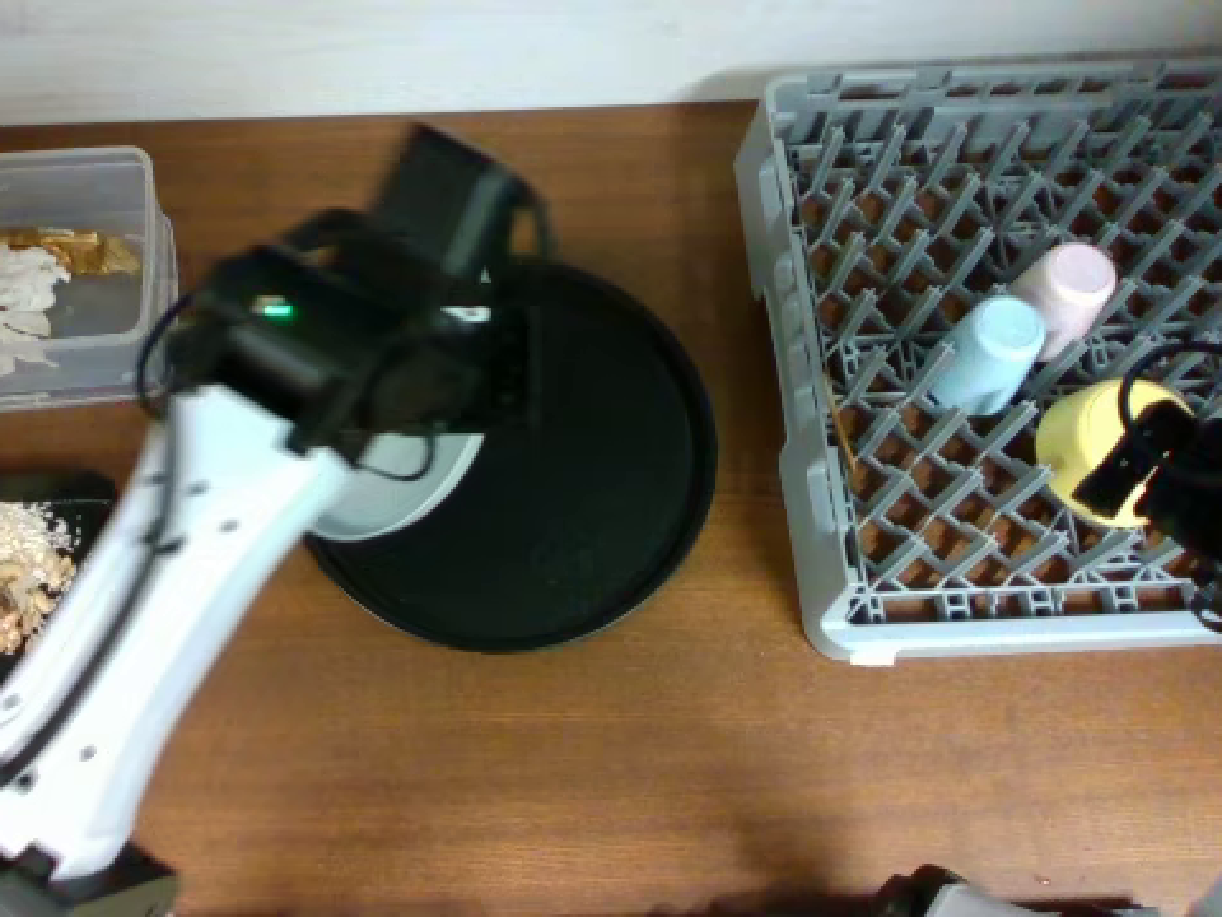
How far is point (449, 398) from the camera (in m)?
0.556
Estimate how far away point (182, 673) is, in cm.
42.1
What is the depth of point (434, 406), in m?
0.546
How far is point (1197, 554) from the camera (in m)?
0.580
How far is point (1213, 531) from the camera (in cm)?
57.3
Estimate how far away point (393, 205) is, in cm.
47.3
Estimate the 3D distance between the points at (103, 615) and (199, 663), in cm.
4.6
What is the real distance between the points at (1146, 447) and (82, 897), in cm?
55.1
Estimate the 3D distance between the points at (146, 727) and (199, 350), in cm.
13.6
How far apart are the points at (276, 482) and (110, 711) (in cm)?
9.6
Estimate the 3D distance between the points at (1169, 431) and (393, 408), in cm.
42.8
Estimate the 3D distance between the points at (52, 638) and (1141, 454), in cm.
53.9
